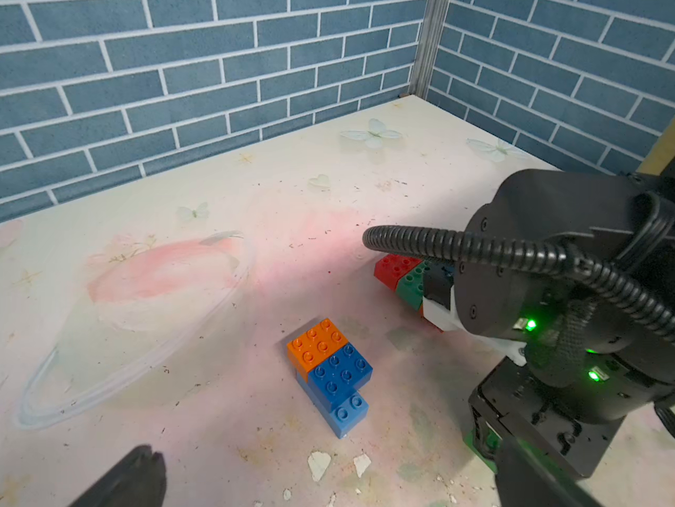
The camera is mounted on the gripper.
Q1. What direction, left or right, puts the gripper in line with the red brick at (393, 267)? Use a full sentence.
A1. With the gripper as reference, the red brick at (393, 267) sits to the right.

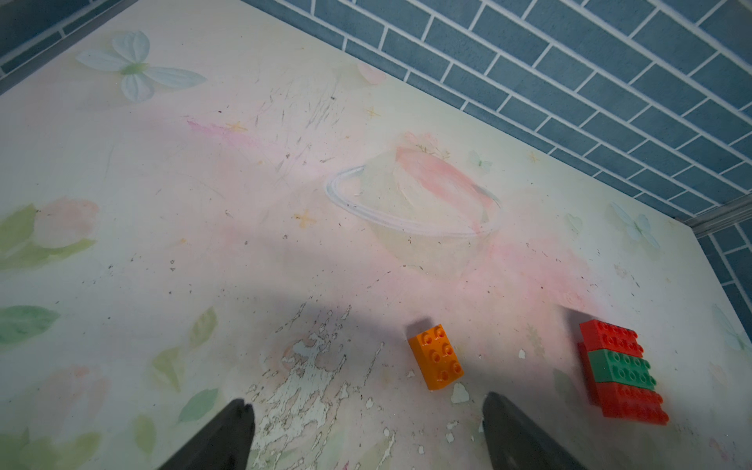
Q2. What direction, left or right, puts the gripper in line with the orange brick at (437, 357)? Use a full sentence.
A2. With the gripper as reference, the orange brick at (437, 357) sits to the right.

